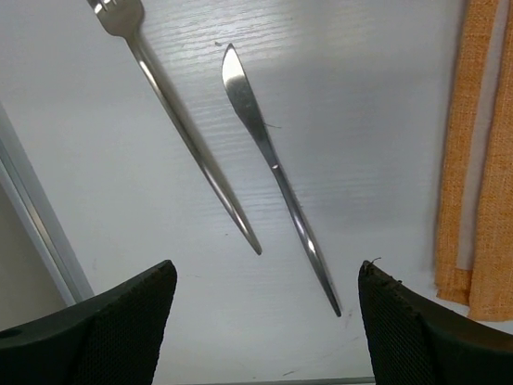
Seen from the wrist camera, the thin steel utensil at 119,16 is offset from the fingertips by 8.5cm left.
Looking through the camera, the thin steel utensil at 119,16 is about 20.3cm away.
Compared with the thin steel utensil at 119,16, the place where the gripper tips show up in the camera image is lower.
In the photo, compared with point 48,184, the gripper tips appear lower.
